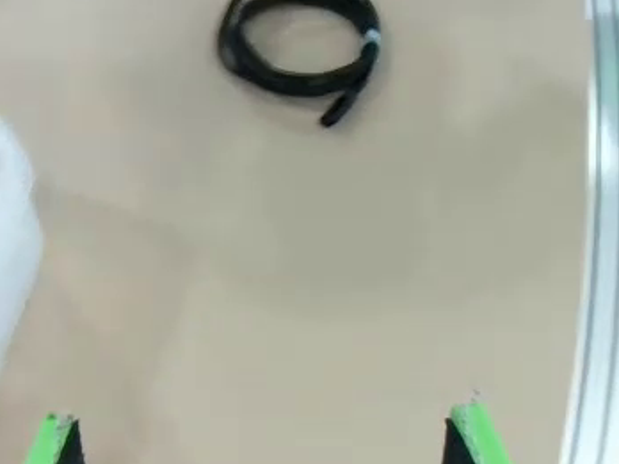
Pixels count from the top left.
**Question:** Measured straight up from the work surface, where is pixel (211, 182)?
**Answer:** 0.0 cm

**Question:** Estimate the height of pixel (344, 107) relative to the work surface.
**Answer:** 1.6 cm

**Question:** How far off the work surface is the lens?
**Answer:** 41.1 cm

